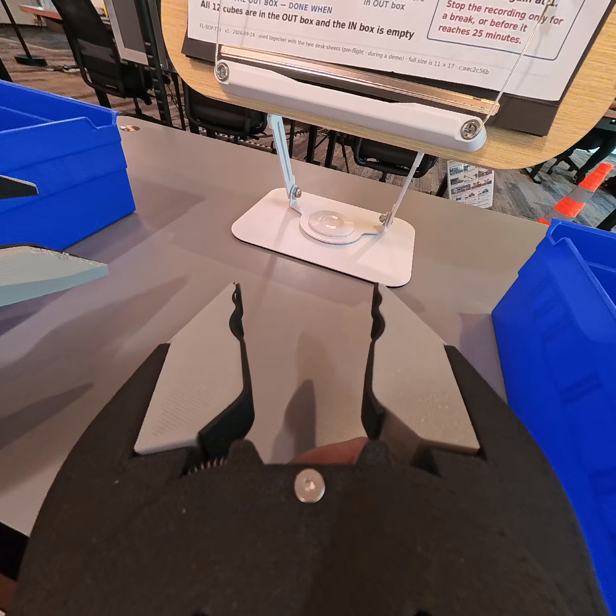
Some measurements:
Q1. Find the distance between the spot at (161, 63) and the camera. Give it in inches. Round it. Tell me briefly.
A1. The spot at (161, 63) appears at a camera distance of 24 inches.

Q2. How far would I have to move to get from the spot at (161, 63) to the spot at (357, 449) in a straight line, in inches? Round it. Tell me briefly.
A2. The 3D distance between the spot at (161, 63) and the spot at (357, 449) comes to 34 inches.

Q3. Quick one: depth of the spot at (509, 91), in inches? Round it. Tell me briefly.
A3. Relative to the camera, the spot at (509, 91) sits at a depth of 7 inches.

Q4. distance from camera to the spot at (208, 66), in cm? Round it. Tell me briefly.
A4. Measured from the camera, the spot at (208, 66) is 22 centimetres away.

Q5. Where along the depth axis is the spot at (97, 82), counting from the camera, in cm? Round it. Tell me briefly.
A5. The spot at (97, 82) lies at roughly 213 centimetres from the camera.

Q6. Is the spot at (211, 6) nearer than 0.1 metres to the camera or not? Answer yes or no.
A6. no

